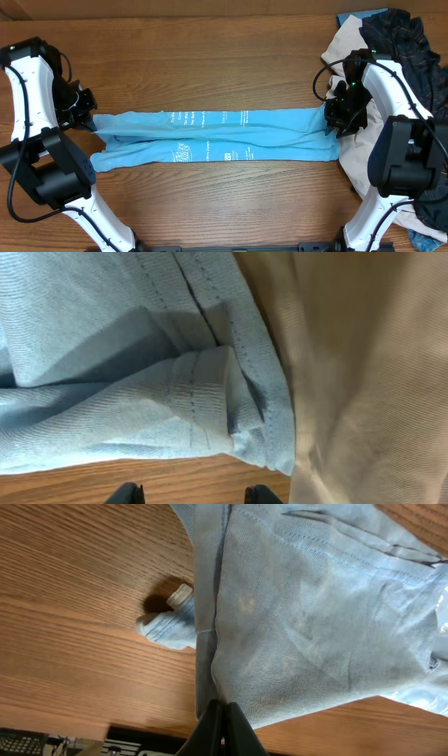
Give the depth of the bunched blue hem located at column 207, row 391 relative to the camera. About 0.106 metres.
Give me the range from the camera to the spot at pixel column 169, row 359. About 0.114 metres.
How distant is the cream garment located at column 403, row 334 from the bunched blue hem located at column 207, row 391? About 0.050 metres.
